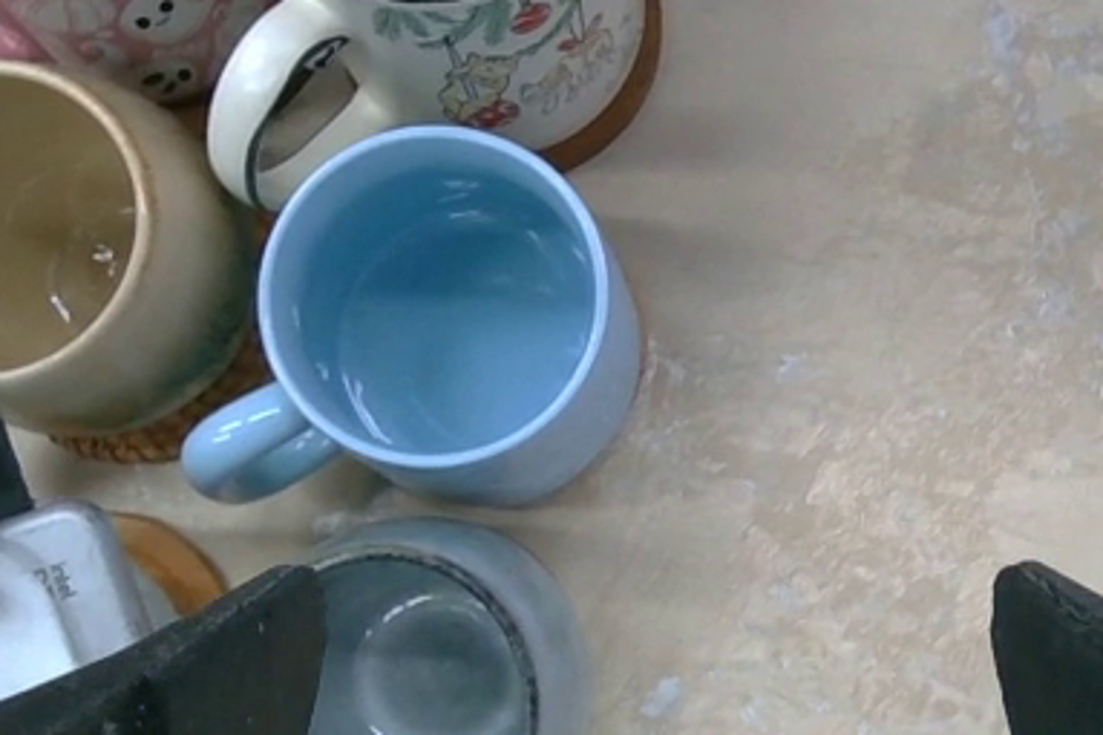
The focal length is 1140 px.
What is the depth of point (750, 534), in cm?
37.9
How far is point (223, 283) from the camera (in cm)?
31.7
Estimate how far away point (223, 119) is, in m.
0.29
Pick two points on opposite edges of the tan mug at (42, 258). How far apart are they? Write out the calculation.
Real span: about 9.4 cm
Edges: (34, 426), (52, 69)
Apparent span = sqrt((52 - 34)^2 + (426 - 69)^2) = 357 px
